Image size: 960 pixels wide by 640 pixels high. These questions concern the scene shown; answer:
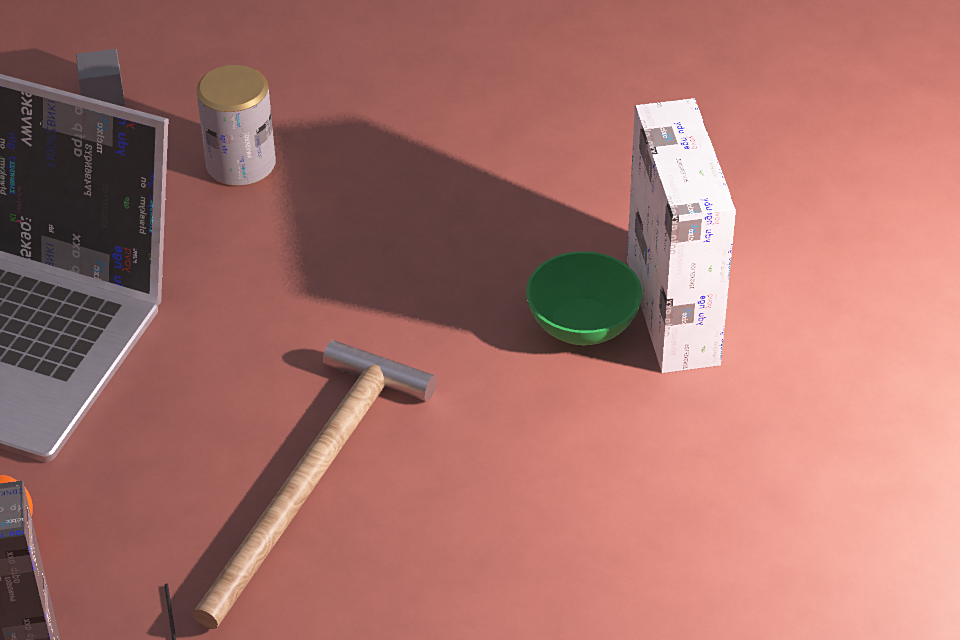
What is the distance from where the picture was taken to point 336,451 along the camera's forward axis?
6.924 feet

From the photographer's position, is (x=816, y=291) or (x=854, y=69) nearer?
(x=816, y=291)

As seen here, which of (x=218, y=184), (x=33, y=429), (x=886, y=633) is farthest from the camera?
(x=218, y=184)

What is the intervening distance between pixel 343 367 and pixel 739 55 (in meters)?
0.646

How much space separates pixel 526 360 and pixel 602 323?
8.8 cm

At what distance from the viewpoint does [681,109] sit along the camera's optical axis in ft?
7.067

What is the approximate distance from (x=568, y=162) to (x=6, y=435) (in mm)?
667

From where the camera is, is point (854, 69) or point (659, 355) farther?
point (854, 69)

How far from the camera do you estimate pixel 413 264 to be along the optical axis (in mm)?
2306

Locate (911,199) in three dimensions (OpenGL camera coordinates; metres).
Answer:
(0.450, 0.126, -2.368)

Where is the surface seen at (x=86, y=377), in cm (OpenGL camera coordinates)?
(-37.8, -5.5, -218.4)

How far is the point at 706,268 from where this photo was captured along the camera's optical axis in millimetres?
2104

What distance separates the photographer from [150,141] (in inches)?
85.46

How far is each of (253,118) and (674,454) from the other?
1.871 feet

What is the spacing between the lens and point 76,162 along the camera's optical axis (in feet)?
7.262

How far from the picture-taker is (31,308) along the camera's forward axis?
7.383ft

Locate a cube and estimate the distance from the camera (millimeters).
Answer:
[100,76], 2452 millimeters

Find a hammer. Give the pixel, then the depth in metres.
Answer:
(312, 467), 2.085 metres

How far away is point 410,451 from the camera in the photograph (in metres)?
2.129
